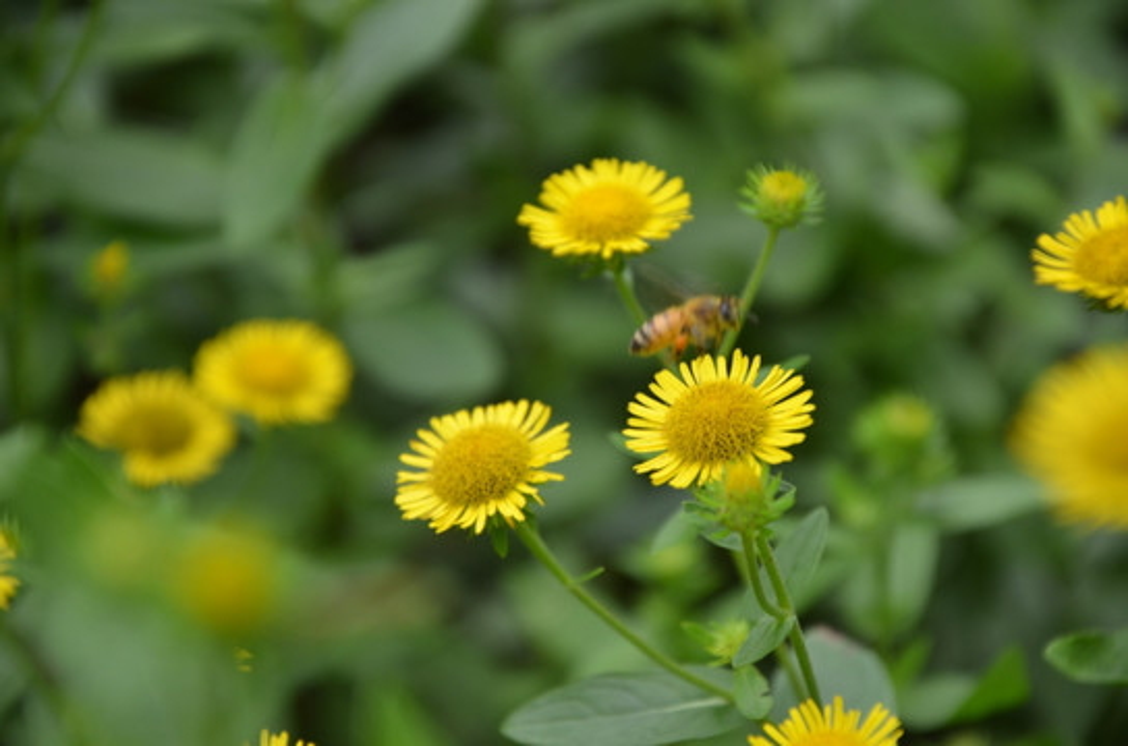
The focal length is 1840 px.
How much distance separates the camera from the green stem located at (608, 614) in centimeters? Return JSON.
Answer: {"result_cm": 30}
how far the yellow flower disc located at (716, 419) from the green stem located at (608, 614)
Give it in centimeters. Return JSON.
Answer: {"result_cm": 4}
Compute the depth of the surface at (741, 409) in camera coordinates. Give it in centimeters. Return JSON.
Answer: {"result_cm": 30}
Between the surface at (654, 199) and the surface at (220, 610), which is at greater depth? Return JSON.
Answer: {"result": "surface at (654, 199)"}
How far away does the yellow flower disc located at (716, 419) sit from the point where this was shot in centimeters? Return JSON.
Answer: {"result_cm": 30}
